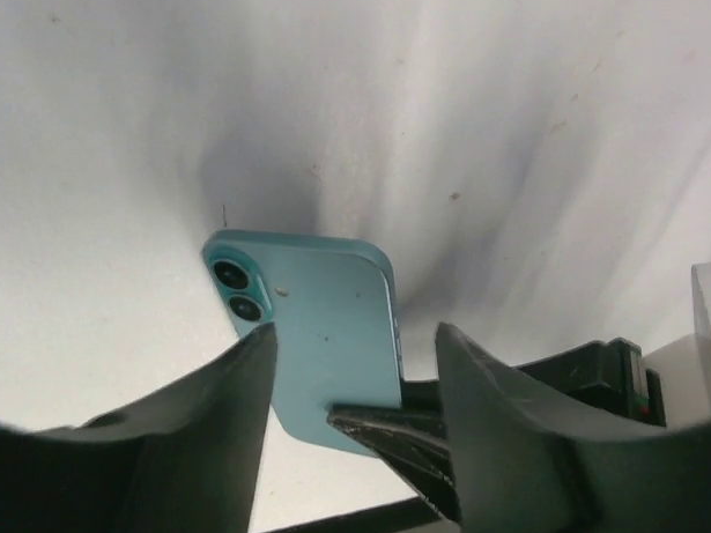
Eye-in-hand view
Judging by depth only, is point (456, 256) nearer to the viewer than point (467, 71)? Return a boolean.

False

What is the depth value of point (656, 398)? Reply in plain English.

The camera sees point (656, 398) at a depth of 17 cm.

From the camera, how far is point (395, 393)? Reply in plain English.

Relative to the camera, point (395, 393) sits at a depth of 19 cm.

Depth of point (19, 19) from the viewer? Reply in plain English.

The range from the camera to point (19, 19) is 13 cm.

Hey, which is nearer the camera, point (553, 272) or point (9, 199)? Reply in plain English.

Comparing point (553, 272) and point (9, 199), the smaller distance from the camera belongs to point (9, 199).

